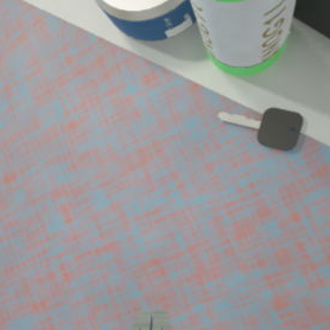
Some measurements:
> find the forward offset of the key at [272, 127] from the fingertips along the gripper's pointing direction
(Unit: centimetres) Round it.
11 centimetres.
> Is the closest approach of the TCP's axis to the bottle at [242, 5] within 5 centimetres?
Nope.
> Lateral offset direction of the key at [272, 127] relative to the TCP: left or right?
Right.
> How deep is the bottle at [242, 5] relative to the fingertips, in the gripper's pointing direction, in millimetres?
71 millimetres.
